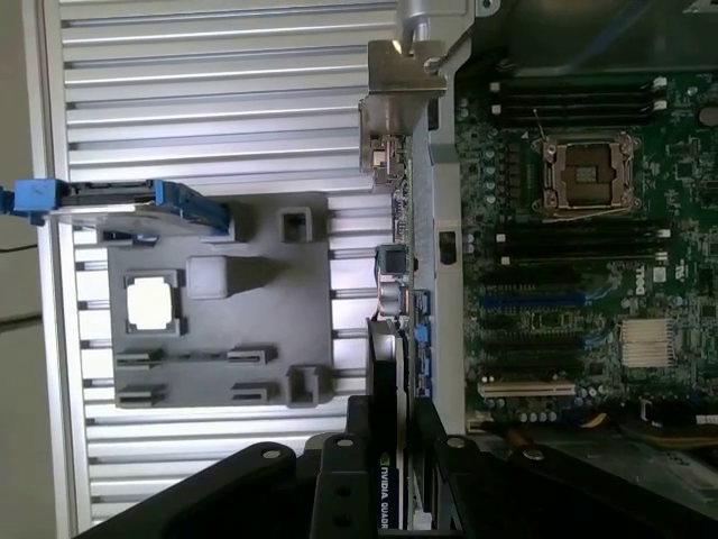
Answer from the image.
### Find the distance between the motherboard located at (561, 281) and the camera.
41.0 cm

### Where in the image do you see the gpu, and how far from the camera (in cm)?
(384, 382), 15.7 cm

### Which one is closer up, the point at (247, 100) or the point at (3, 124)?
the point at (247, 100)

